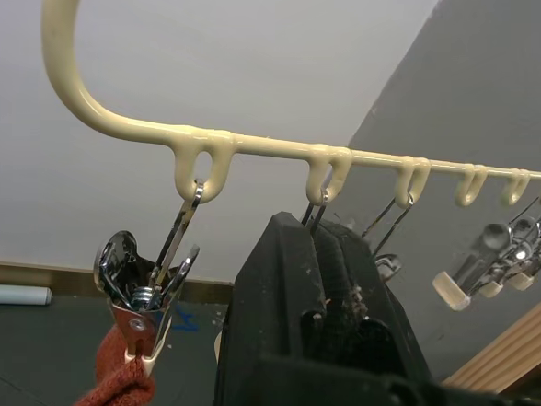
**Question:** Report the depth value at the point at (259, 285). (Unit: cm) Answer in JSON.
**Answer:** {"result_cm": 7}

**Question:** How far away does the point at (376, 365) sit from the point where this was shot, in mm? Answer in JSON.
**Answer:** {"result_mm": 62}

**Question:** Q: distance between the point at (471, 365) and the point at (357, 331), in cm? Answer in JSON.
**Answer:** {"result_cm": 57}

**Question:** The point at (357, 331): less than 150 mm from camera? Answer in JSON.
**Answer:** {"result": true}

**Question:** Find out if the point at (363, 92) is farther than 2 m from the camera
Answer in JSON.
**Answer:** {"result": false}

